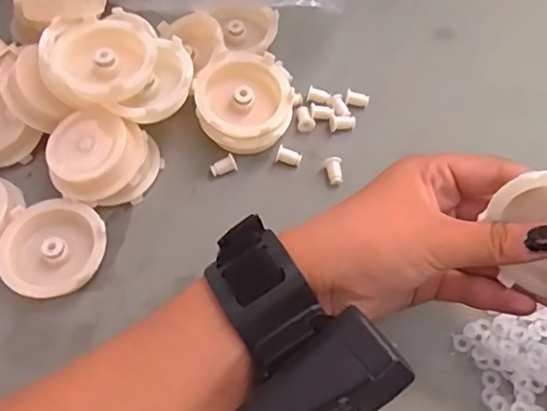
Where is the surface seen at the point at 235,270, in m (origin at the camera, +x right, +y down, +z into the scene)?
(-0.016, 0.028, 0.236)

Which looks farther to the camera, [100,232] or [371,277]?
[100,232]

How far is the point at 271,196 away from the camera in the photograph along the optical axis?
1.116ft

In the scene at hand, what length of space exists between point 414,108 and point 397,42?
0.061 meters

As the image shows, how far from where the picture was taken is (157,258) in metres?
0.321

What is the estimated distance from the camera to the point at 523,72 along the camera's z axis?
392mm

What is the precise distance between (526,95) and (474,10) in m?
0.088

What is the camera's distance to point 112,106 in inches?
12.53

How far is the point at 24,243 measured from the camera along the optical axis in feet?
1.035

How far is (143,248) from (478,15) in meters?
0.304

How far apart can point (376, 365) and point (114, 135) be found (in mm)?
198

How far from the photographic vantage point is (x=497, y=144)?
0.365 meters

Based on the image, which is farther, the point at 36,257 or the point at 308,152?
the point at 308,152

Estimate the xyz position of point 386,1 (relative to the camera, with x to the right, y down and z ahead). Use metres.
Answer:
(0.086, -0.156, 0.424)

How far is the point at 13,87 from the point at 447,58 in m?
0.293

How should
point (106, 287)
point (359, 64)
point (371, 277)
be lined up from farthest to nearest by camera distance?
point (359, 64)
point (106, 287)
point (371, 277)

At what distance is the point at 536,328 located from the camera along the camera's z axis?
293 mm

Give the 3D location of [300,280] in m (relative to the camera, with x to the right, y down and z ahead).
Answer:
(0.011, 0.032, 0.233)

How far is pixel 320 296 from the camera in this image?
239 mm

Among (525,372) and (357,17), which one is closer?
(525,372)

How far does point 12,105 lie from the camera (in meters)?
0.330

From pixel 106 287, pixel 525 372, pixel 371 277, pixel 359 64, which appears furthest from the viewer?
pixel 359 64

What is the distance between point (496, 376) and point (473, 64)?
22.2cm
